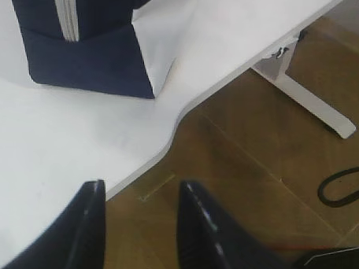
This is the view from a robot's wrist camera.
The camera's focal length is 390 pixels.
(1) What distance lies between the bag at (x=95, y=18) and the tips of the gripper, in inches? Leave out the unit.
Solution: 8.7
